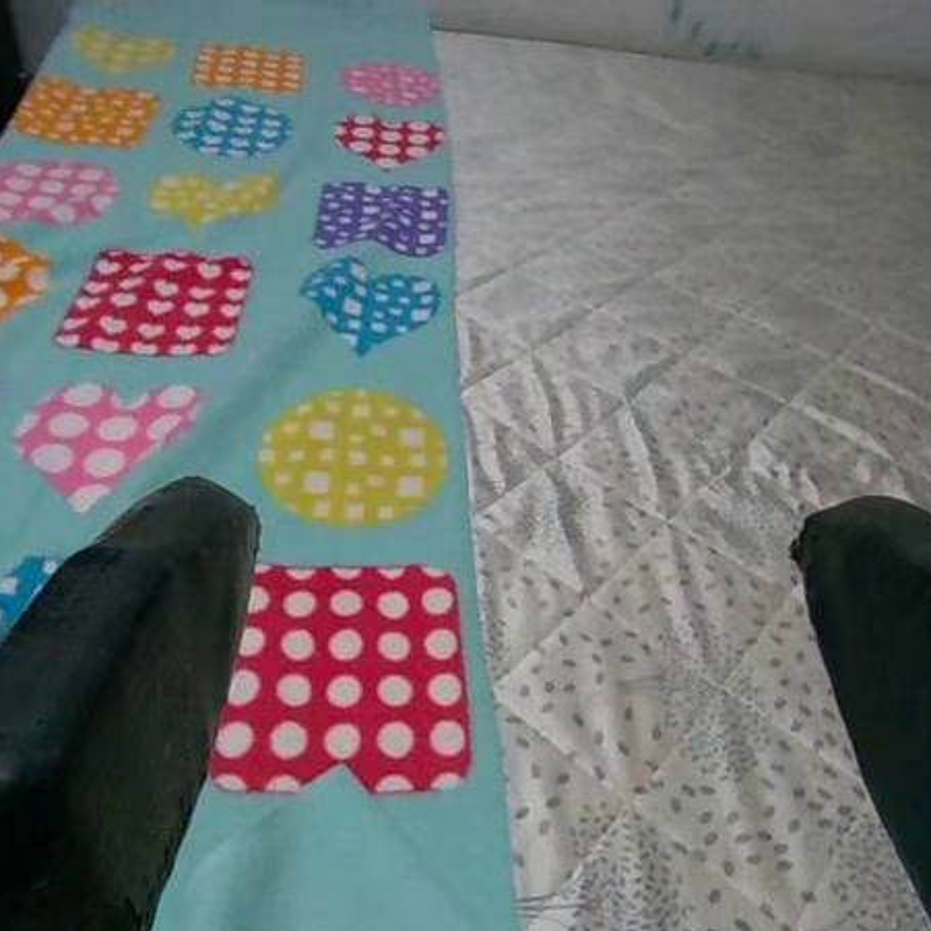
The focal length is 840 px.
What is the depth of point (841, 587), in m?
0.09
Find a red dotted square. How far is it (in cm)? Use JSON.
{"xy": [347, 676], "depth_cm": 48.8}
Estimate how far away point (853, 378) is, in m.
0.77
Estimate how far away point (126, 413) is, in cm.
61.2
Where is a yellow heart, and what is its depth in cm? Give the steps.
Pixel: (197, 197)
Endpoints: (149, 198), (275, 198)
Apparent span = 275 − 149 = 126 px
Real span ≈ 12.1 cm
Depth = focal length × real span ÷ apparent span = 840 × 12.1 ÷ 126 = 80.7 cm
